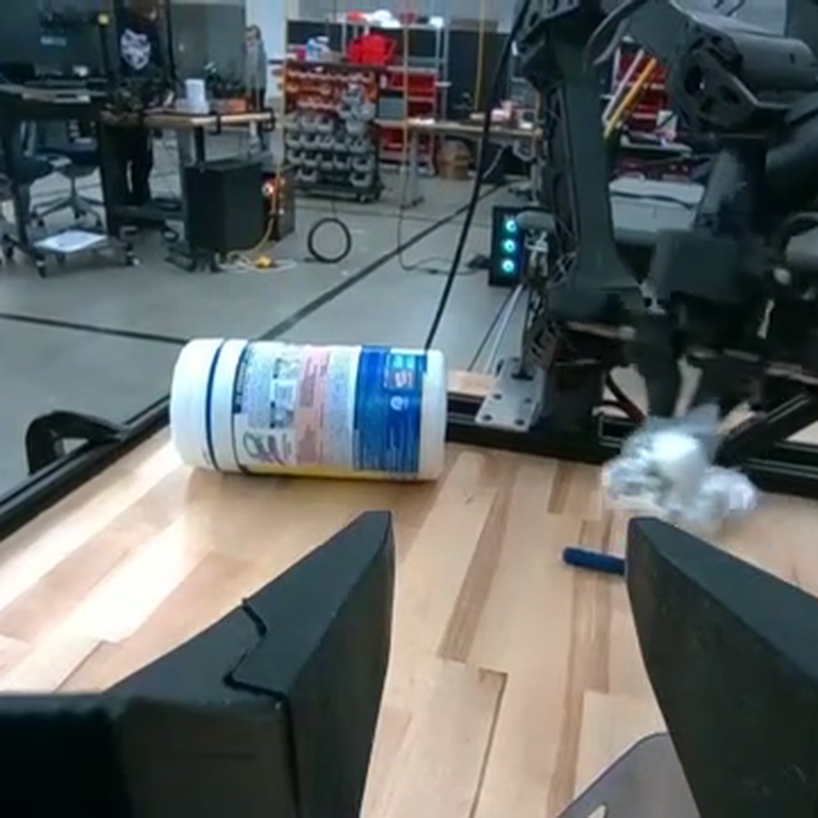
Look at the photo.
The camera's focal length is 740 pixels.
* **approx. length of the tub:** 8 inches
* **nearer to lens (the lumpy packet / the small blue stick):** the lumpy packet
* **width across the tub:** 4 inches
